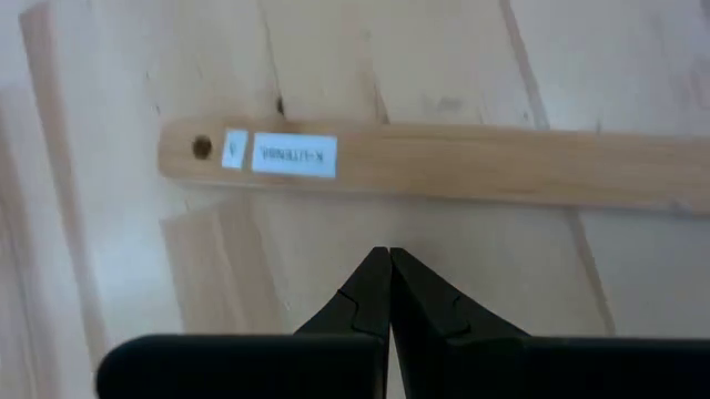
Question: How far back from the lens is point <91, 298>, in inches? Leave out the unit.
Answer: 5.5

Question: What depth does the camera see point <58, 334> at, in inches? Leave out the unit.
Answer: 5.6

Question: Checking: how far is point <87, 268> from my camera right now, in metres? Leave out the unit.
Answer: 0.140

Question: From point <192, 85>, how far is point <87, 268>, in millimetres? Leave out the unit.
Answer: 83

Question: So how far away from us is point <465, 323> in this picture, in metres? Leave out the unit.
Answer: 0.061

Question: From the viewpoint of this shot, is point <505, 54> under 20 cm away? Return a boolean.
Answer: true

